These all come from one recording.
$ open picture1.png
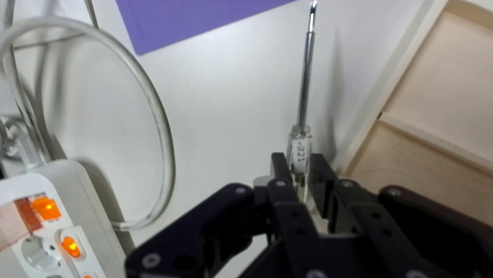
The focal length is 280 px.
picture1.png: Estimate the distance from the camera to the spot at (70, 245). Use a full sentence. The spot at (70, 245) is at a depth of 26.1 cm.
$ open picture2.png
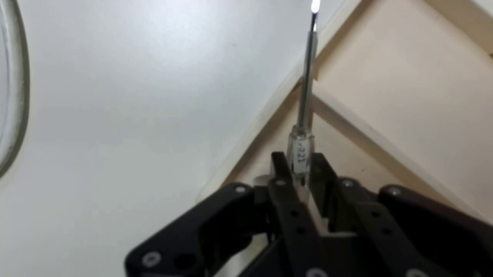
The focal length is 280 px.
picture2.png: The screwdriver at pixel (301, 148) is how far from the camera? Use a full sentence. Relative to the camera, the screwdriver at pixel (301, 148) sits at a depth of 15.9 cm.
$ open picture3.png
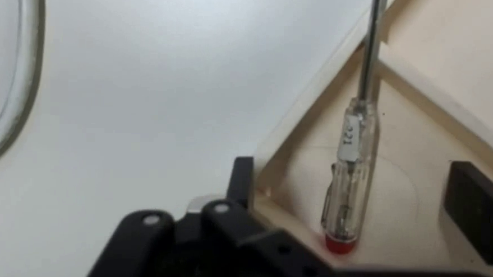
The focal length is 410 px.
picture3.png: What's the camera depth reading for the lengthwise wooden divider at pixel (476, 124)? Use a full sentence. From the lens, the lengthwise wooden divider at pixel (476, 124) is about 18.5 cm away.
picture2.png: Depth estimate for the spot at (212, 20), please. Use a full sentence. The z-distance from the camera to the spot at (212, 20) is 17.4 cm.
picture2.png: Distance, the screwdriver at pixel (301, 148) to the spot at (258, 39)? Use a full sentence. As the crow flies, the screwdriver at pixel (301, 148) to the spot at (258, 39) is 7.3 cm.
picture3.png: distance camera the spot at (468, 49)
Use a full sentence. The distance between the camera and the spot at (468, 49) comes out to 18.0 cm.
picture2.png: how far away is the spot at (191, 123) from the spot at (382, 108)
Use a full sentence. The spot at (382, 108) and the spot at (191, 123) sit about 12.3 cm from each other.
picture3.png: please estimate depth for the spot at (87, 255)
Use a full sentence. The depth of the spot at (87, 255) is 23.4 cm.
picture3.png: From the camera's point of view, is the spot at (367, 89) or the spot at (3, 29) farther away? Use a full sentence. Of the spot at (3, 29) and the spot at (367, 89), the one sitting further away is the spot at (3, 29).
